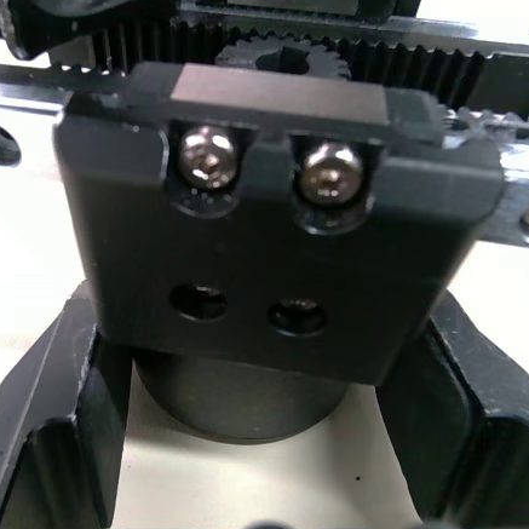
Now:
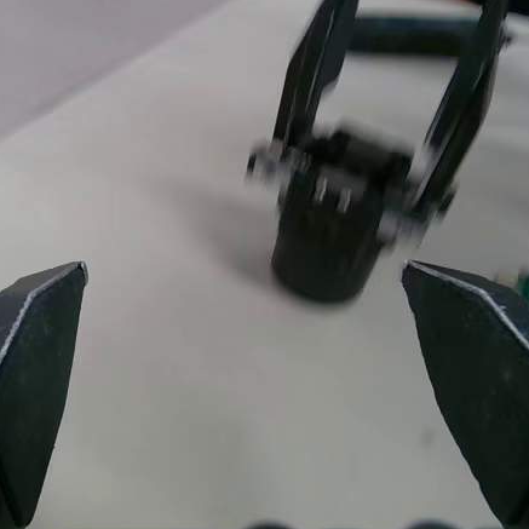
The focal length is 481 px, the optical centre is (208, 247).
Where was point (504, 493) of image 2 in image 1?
on the gripper
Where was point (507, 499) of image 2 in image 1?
on the gripper
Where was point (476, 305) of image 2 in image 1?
on the gripper
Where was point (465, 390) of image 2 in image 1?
on the gripper
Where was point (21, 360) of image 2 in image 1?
on the gripper
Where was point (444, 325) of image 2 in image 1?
on the gripper
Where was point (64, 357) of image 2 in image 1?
on the gripper
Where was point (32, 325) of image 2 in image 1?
on the gripper
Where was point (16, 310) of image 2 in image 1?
on the gripper
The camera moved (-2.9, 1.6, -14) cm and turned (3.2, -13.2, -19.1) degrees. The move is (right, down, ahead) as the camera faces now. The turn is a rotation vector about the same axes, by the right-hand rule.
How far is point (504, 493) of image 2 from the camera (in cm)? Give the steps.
Same point in image 1: it moves with the camera, so can't triangulate
Estimated depth ≈ 7.0 cm
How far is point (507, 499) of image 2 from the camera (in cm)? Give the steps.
Same point in image 1: it moves with the camera, so can't triangulate
Estimated depth ≈ 6.9 cm
